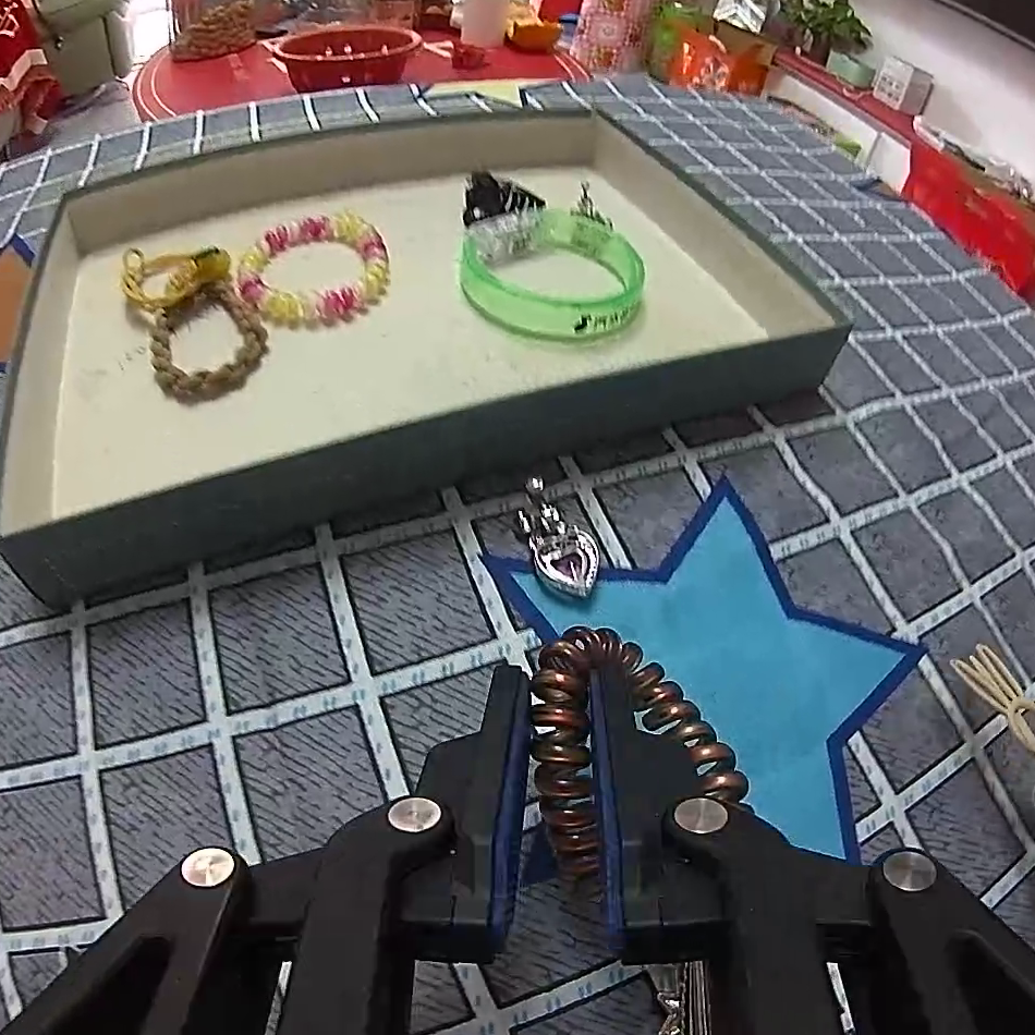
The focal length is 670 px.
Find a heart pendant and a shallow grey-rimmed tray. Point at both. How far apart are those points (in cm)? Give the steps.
Heart pendant: pixel (569, 560), depth ≈ 18.7 cm
Shallow grey-rimmed tray: pixel (116, 482), depth ≈ 17.8 cm
Gap across the image ≈ 14.4 cm
Depth gap = 18.7 - 17.8 = 0.9 cm
Distance = sqrt(gap across the image^2 + depth gap^2) = sqrt(14.4^2 + 0.9^2) = 14.4 cm
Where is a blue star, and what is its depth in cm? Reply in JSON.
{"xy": [787, 683], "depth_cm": 17.7}
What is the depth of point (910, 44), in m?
1.606
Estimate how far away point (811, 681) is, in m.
0.178
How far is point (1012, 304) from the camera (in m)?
0.353
